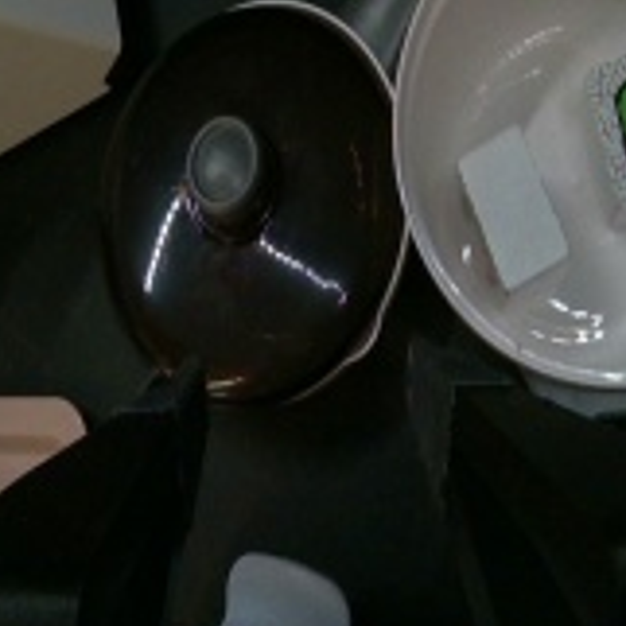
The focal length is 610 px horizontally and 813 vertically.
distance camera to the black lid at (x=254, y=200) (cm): 20.2
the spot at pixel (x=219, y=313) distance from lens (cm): 21.4
